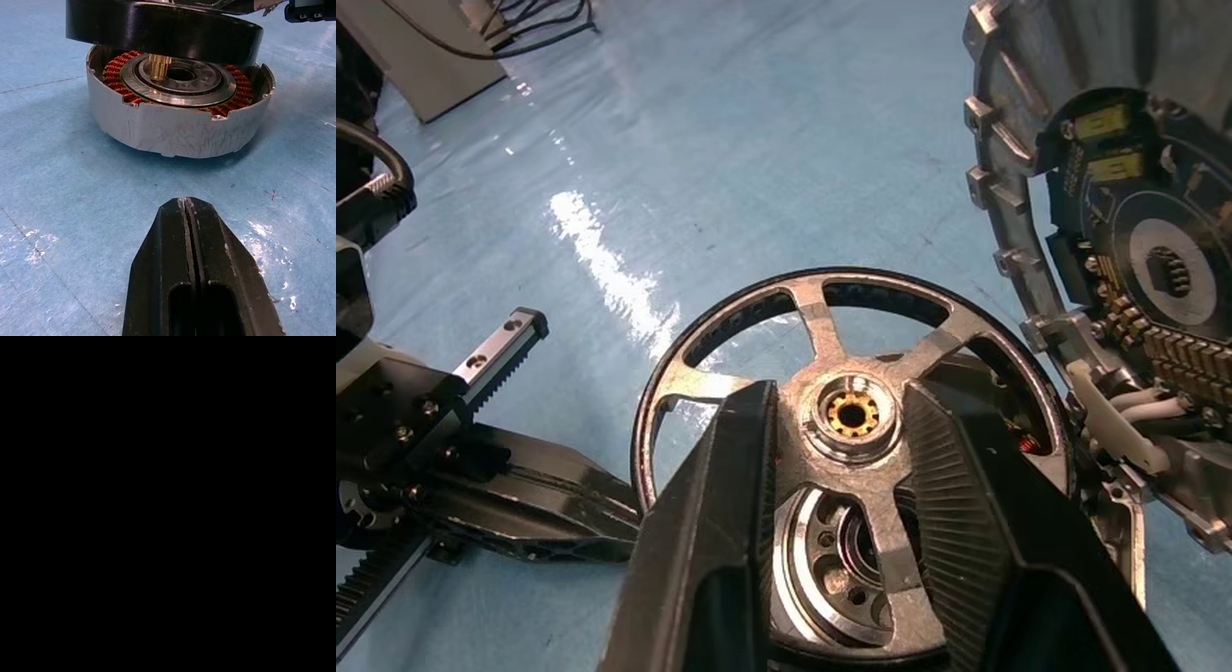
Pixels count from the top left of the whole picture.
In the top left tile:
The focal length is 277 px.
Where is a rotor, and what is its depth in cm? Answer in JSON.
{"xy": [164, 31], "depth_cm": 9.5}
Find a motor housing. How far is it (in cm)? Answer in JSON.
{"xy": [175, 126], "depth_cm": 11.5}
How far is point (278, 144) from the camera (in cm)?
15.6
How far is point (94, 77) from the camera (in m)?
0.123
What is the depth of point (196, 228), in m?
0.076
